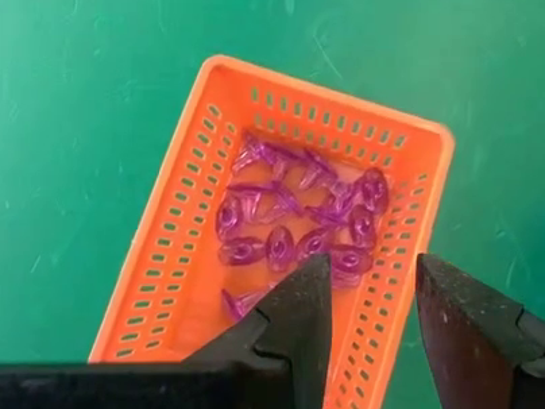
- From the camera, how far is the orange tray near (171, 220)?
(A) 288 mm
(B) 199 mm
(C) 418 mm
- (B)
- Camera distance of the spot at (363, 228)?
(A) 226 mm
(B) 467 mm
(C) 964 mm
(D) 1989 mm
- (A)
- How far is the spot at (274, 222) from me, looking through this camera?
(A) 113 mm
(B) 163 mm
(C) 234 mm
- (C)
